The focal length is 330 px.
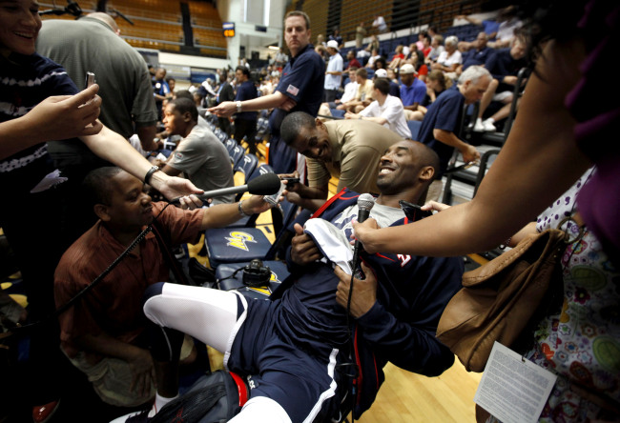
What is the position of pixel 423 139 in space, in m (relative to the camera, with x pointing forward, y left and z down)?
(3.18, -1.10, -0.70)

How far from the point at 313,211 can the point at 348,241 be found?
1014 mm

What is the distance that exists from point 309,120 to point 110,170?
1.31 m

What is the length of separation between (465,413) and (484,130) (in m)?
4.07

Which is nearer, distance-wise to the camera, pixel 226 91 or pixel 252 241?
pixel 252 241

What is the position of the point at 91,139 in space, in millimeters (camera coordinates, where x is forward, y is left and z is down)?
(1577, 1055, -347)

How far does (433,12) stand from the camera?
9281 millimetres

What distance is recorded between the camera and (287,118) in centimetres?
244

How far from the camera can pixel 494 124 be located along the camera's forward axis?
4922 mm

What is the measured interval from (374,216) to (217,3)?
30109 mm

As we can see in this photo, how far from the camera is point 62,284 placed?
1479 millimetres

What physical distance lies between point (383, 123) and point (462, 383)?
2.96m

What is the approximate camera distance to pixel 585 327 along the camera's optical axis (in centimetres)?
65

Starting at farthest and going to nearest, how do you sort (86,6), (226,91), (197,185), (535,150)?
(86,6) > (226,91) > (197,185) > (535,150)

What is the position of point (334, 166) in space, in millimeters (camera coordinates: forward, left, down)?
(2527, -188, -350)

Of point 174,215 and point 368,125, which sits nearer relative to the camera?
point 174,215

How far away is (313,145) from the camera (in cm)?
238

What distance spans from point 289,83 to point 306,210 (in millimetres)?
1214

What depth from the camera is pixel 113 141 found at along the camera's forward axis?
156 cm

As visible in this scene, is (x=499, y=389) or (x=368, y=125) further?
(x=368, y=125)

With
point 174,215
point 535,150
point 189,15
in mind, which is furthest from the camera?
point 189,15

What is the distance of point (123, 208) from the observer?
1.67 meters

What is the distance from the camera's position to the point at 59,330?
1.76 metres
